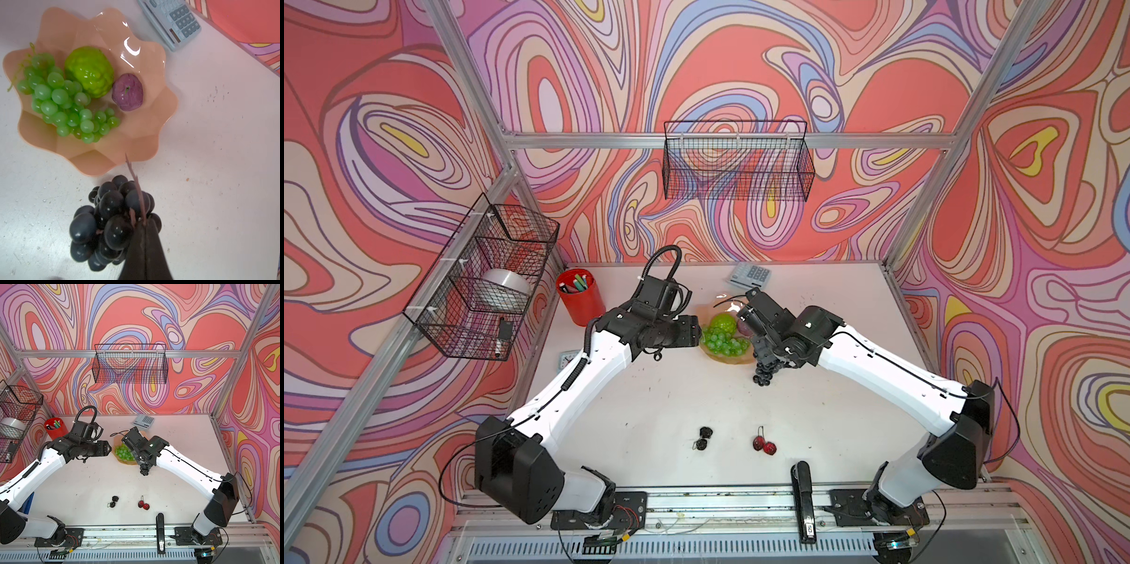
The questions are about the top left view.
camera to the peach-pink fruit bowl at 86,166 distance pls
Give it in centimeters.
About 22.8 centimeters
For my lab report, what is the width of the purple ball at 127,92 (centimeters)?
About 5.5 centimeters
